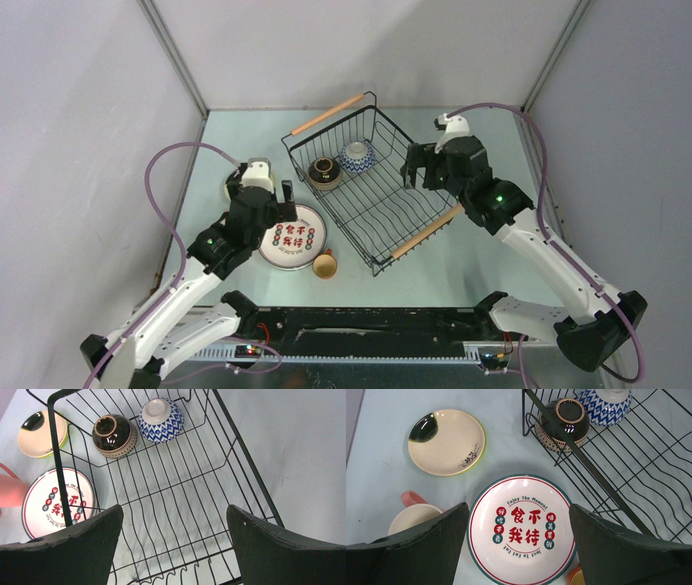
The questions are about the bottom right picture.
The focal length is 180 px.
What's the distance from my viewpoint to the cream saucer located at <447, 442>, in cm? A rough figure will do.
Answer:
Roughly 37 cm from the viewpoint.
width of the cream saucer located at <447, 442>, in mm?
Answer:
Maybe 155 mm.
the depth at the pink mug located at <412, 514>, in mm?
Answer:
I'd say 261 mm.
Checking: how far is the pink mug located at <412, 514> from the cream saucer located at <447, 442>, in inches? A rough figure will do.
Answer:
Estimated: 7 in.
